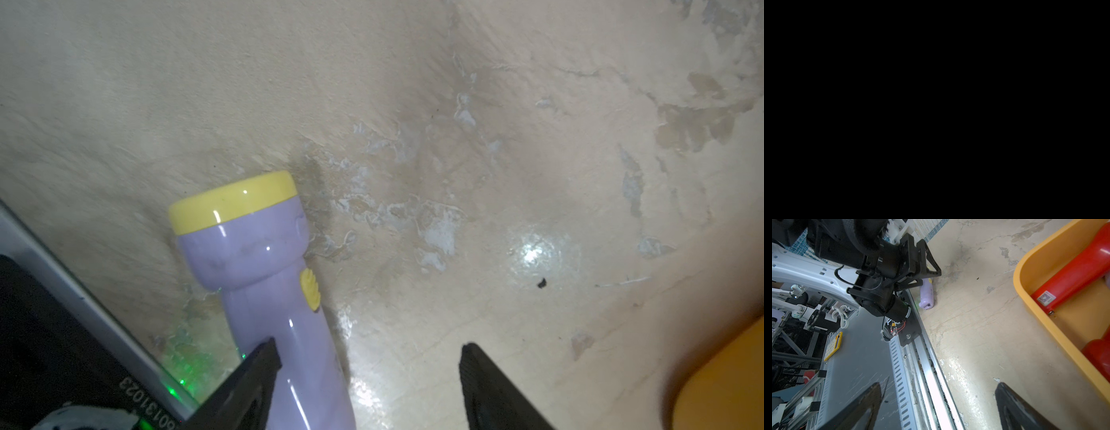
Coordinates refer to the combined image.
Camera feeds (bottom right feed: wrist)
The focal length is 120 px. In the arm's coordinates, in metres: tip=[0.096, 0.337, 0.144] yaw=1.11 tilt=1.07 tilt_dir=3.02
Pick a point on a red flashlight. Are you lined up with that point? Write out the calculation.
Red flashlight: at (1079, 272)
Spot straight below the gripper: (982, 393)
Error right in the image ≈ 0.153 m
Error up in the image ≈ 0.123 m
Image right, in the arm's axes = (cos(yaw), sin(yaw)) = (cos(1.11), sin(1.11)) = (0.445, 0.896)
Image up, in the arm's axes = (-sin(yaw), cos(yaw)) = (-0.896, 0.445)
Move = error right × image right + error up × image up = 0.153 × (0.445, 0.896) + 0.123 × (-0.896, 0.445) = (-0.042, 0.192) m
Target = tip + move = (0.096, 0.337) + (-0.042, 0.192) = (0.054, 0.529) m
Distance to move = √((-0.042)² + 0.192²) = 0.197 m
Lined up (within 0.02 m)? 0.197 ≥ 0.02, so no
